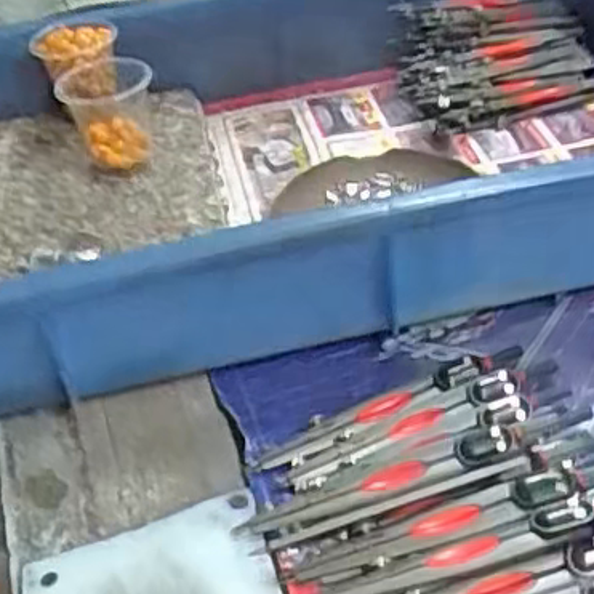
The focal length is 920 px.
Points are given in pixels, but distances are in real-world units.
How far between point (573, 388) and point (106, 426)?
0.208 metres

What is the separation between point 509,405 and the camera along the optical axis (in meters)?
0.380

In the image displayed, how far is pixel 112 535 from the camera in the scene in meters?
0.358

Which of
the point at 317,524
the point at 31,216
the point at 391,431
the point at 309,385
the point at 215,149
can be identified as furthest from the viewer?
the point at 215,149

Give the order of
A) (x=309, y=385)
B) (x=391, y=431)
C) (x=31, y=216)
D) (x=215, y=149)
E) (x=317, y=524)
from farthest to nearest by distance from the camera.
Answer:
(x=215, y=149), (x=31, y=216), (x=309, y=385), (x=391, y=431), (x=317, y=524)

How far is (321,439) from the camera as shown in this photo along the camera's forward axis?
1.254 feet

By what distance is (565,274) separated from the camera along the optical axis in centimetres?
43.5

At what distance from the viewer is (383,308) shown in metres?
0.425

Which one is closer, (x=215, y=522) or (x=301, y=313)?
(x=215, y=522)

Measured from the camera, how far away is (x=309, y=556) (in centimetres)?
33.4

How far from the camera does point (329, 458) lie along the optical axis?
373mm

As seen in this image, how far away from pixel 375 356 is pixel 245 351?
0.060m

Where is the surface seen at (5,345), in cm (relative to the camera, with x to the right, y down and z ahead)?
(-12.3, 2.1, 39.0)

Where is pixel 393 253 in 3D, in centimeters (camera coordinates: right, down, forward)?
(4.2, -1.8, 40.0)

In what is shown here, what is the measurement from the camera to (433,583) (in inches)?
12.53

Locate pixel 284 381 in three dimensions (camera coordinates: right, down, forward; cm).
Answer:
(-0.6, 3.9, 42.2)

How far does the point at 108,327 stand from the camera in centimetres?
39.6

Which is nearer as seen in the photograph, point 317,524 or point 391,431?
point 317,524

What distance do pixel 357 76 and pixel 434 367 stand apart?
0.278m

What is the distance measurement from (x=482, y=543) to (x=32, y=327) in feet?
0.659

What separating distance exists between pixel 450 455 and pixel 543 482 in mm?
38

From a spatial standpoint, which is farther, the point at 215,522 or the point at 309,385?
the point at 309,385

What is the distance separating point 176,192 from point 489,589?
11.20 inches
